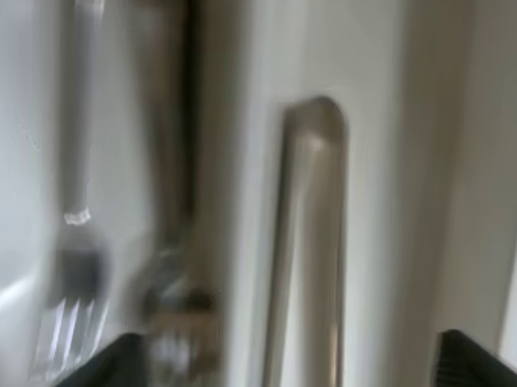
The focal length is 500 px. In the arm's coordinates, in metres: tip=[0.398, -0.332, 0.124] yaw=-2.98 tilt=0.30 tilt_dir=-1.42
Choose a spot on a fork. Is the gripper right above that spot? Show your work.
Fork: pixel (75, 258)
Where the gripper would land: (292, 216)
Offset right in the image ≈ -0.094 m
Offset up in the image ≈ -0.019 m
Image right, in the arm's axes = (cos(yaw), sin(yaw)) = (cos(-2.98), sin(-2.98)) = (-0.987, -0.161)
Image up, in the arm's axes = (-sin(yaw), cos(yaw)) = (0.161, -0.987)
Move = offset right * image right + offset up * image up = -0.094 * (-0.987, -0.161) + (-0.019) * (0.161, -0.987) = (0.090, 0.034) m
Goal = tip + move = (0.398, -0.332) + (0.090, 0.034) = (0.488, -0.298) m
Distance to move = sqrt(0.090^2 + 0.034^2) = 0.096 m
Lined up (within 0.02 m)? 0.096 >= 0.02, so no
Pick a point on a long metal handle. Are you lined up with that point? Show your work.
Long metal handle: pixel (310, 273)
Where the gripper would land: (292, 216)
Offset right in the image ≈ 0.008 m
Offset up in the image ≈ -0.027 m
Image right, in the arm's axes = (cos(yaw), sin(yaw)) = (cos(-2.98), sin(-2.98)) = (-0.987, -0.161)
Image up, in the arm's axes = (-sin(yaw), cos(yaw)) = (0.161, -0.987)
Move = offset right * image right + offset up * image up = 0.008 * (-0.987, -0.161) + (-0.027) * (0.161, -0.987) = (-0.012, 0.025) m
Goal = tip + move = (0.398, -0.332) + (-0.012, 0.025) = (0.386, -0.307) m
Distance to move = sqrt((-0.012)^2 + 0.025^2) = 0.028 m
Lined up (within 0.02 m)? 0.028 >= 0.02, so no
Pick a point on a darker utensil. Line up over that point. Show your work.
Darker utensil: pixel (180, 197)
Where the gripper would land: (292, 216)
Offset right in the image ≈ -0.047 m
Offset up in the image ≈ 0.009 m
Image right, in the arm's axes = (cos(yaw), sin(yaw)) = (cos(-2.98), sin(-2.98)) = (-0.987, -0.161)
Image up, in the arm's axes = (-sin(yaw), cos(yaw)) = (0.161, -0.987)
Move = offset right * image right + offset up * image up = -0.047 * (-0.987, -0.161) + 0.009 * (0.161, -0.987) = (0.048, -0.001) m
Goal = tip + move = (0.398, -0.332) + (0.048, -0.001) = (0.446, -0.333) m
Distance to move = sqrt(0.048^2 + (-0.001)^2) = 0.048 m
Lined up already (within 0.02 m)? 0.048 >= 0.02, so no
